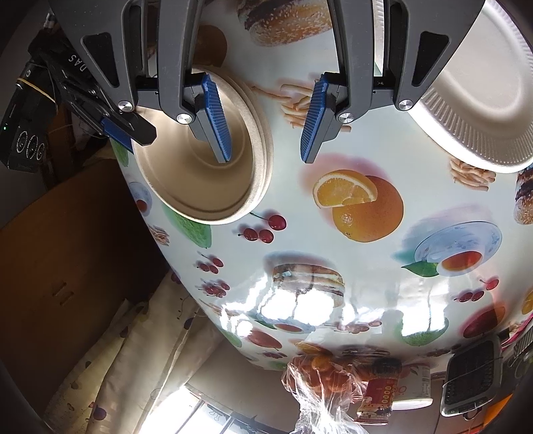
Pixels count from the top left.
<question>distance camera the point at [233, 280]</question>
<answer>about 0.308 metres</answer>
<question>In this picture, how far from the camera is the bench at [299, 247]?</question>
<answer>about 0.215 metres</answer>
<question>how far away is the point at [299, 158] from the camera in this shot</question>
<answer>about 0.168 metres</answer>
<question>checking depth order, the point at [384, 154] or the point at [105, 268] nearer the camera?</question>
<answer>the point at [384, 154]</answer>
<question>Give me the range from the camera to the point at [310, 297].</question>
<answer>about 0.249 metres</answer>
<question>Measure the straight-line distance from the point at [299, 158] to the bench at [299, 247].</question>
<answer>about 0.096 metres</answer>
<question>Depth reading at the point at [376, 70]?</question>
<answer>about 0.103 metres</answer>
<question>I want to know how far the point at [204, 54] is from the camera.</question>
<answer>about 0.151 metres</answer>
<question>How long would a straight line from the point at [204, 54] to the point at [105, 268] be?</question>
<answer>about 0.972 metres</answer>
